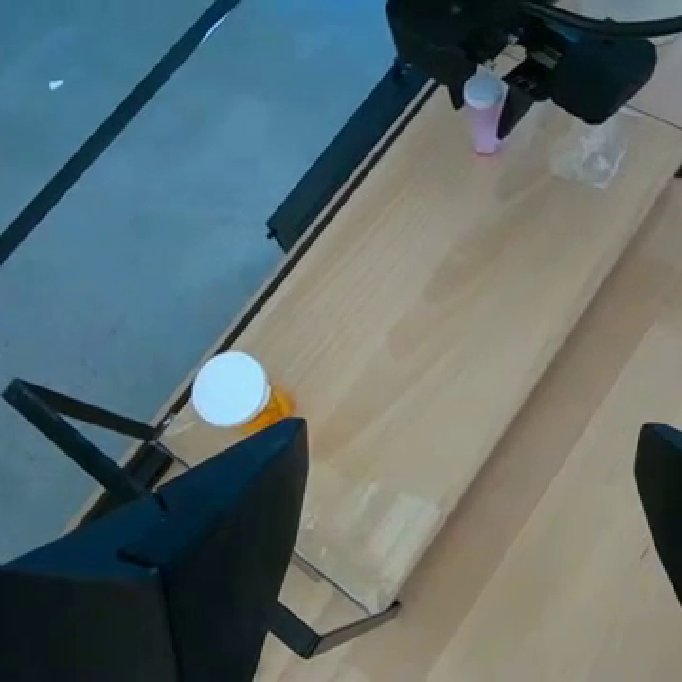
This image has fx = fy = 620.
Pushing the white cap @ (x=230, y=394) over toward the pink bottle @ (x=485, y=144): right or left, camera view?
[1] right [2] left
1
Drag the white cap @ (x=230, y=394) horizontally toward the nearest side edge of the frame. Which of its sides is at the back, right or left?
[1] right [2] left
1
